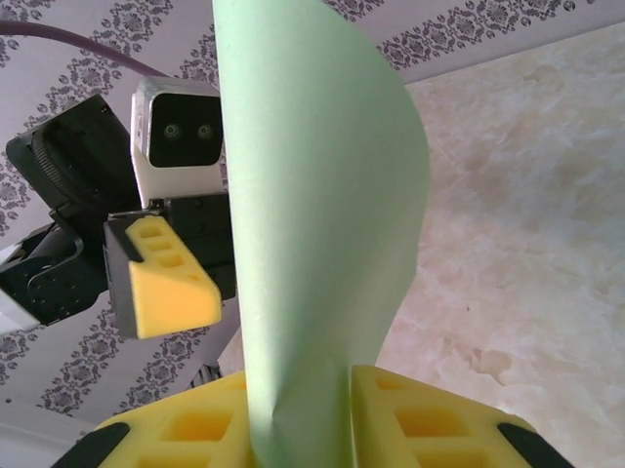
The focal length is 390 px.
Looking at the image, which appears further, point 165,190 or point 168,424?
point 165,190

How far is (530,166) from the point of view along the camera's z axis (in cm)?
43.3

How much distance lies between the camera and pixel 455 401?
0.070m

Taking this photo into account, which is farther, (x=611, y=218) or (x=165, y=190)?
(x=611, y=218)

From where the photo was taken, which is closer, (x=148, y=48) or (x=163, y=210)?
(x=163, y=210)

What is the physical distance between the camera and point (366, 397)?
73 mm

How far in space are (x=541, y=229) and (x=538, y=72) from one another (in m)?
0.264

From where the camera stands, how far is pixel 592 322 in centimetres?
29.9

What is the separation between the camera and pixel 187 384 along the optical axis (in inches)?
32.20

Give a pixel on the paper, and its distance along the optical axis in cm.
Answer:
(312, 194), 7.2 cm

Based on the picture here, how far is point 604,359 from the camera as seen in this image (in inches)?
11.00

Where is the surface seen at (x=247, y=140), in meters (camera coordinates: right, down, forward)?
(-0.011, -0.017, 0.067)

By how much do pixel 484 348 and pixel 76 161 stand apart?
0.358 metres

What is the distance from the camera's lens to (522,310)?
13.67 inches

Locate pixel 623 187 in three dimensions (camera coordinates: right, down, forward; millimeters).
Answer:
(277, -45, 339)

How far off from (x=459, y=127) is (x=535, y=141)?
15.0 cm

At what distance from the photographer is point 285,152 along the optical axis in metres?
0.068

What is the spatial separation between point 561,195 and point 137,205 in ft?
1.272
